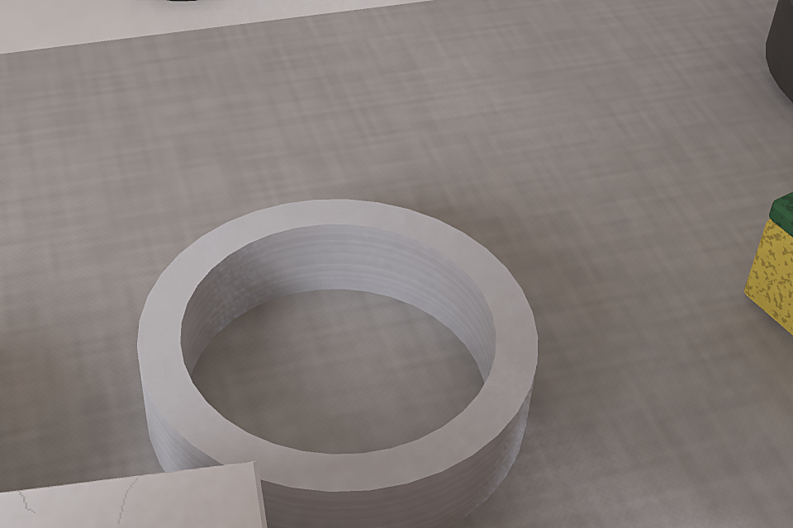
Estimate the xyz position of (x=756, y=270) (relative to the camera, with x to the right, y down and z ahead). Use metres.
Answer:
(0.098, 0.002, 0.351)

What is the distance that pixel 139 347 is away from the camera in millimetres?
303

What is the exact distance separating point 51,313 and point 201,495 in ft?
0.40

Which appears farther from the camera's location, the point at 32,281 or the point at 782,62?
the point at 782,62

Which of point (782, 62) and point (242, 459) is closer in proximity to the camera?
point (242, 459)

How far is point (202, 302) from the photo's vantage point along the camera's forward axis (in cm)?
32.5

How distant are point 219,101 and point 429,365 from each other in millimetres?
129

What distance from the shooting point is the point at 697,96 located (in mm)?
429

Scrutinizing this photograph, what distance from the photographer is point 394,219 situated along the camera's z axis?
34.1 cm

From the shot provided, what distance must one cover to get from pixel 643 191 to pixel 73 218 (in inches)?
6.67

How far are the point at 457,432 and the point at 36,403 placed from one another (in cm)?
10.8

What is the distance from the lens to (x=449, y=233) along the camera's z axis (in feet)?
1.11

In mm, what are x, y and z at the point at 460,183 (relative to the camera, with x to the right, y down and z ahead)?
(19, -24, 390)

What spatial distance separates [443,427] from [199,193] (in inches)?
5.04

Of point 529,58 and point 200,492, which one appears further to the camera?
point 529,58

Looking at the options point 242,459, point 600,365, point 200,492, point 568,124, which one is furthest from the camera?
point 568,124

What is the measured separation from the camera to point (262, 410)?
0.32 m

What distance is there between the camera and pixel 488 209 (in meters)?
0.38

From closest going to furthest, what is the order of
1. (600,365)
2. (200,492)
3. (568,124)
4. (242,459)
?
(200,492)
(242,459)
(600,365)
(568,124)

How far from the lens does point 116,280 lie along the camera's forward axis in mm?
353

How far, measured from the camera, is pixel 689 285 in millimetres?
362

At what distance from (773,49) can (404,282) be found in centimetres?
16.9

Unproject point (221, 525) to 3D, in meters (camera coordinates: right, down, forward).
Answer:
(-0.032, 0.048, 0.235)
